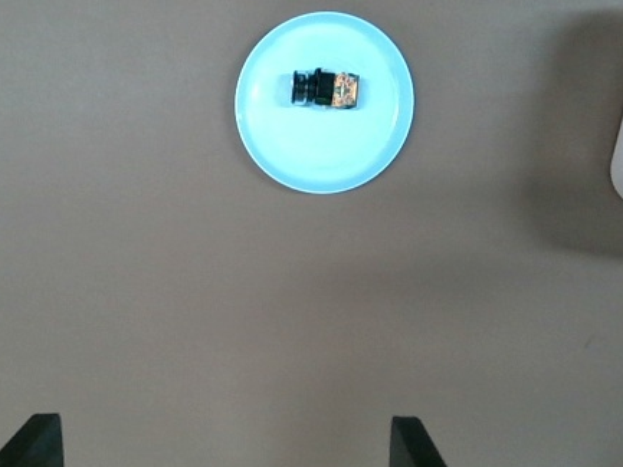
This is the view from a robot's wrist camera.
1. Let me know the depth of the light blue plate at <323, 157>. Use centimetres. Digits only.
60.9
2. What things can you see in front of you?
A light blue plate, a small black and copper-coloured part, a white edge of something, and two dark gripper tips
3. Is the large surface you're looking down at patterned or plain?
Plain
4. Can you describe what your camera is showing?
A small black and copper-coloured part lies on a round light blue plate on a plain greyish-brown surface, with two dark gripper tips at the bottom and a white object partly in view at the right.
